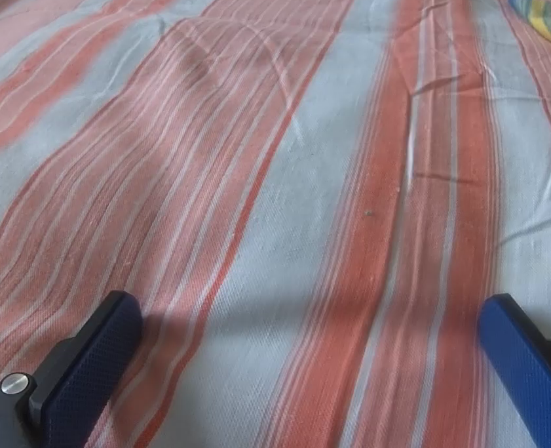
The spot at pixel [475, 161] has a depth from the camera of 0.122m.
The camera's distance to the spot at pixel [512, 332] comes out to 0.075m.
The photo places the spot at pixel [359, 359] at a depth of 0.087m.
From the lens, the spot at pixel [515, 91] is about 0.148m away.
